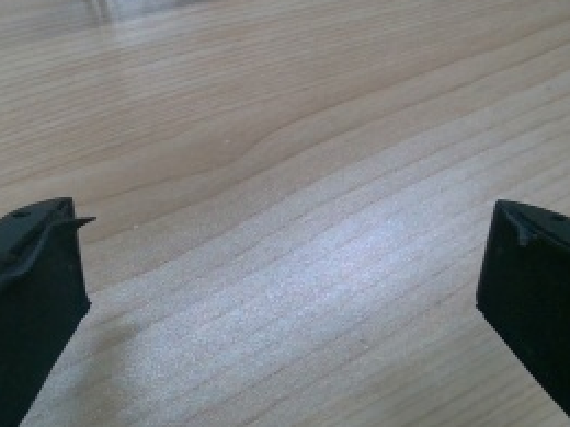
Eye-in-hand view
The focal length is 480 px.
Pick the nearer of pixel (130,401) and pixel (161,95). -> Pixel (130,401)
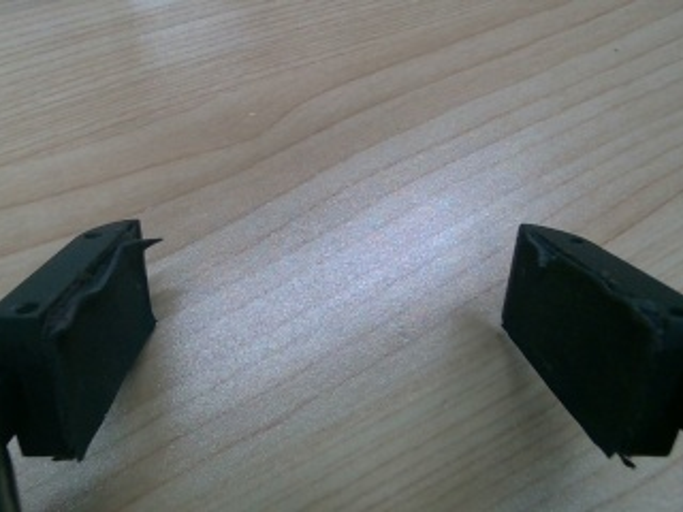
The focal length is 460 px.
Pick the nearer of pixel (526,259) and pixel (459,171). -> Pixel (526,259)
